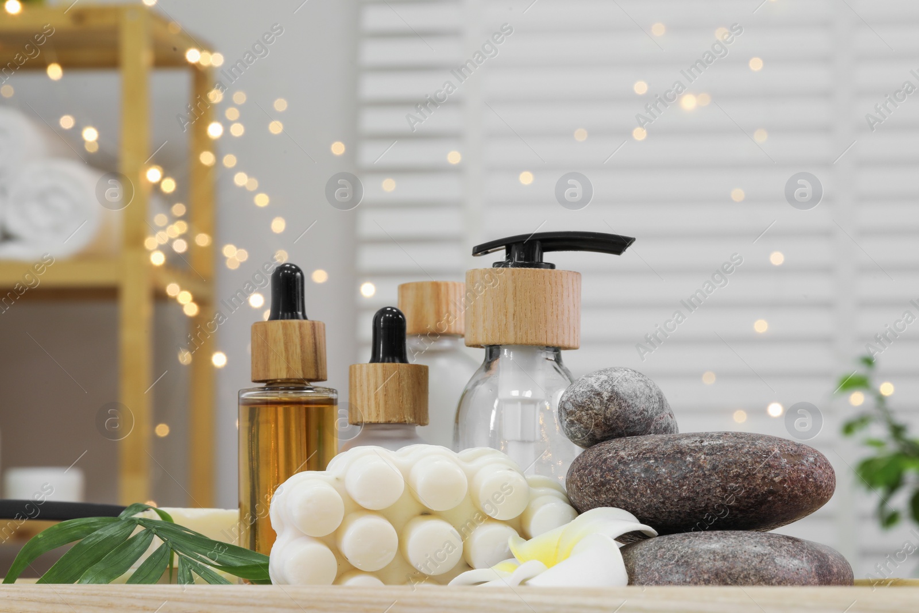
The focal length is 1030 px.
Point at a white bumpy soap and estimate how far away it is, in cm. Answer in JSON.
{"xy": [407, 516], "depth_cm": 32.4}
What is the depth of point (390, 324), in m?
0.420
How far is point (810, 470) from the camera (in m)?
0.324
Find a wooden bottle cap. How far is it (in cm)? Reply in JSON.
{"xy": [523, 307], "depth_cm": 38.8}
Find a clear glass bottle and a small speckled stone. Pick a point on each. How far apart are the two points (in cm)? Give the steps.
Clear glass bottle: pixel (525, 347), depth: about 40.1 cm
Small speckled stone: pixel (703, 480), depth: about 32.1 cm
Difference across the image: about 6.3 cm
Depth difference = 40.1 - 32.1 = 8.0 cm
Straight-line distance = sqrt(difference across the image^2 + depth difference^2) = sqrt(6.3^2 + 8.0^2) = 10.2 cm
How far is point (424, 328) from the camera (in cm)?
46.4
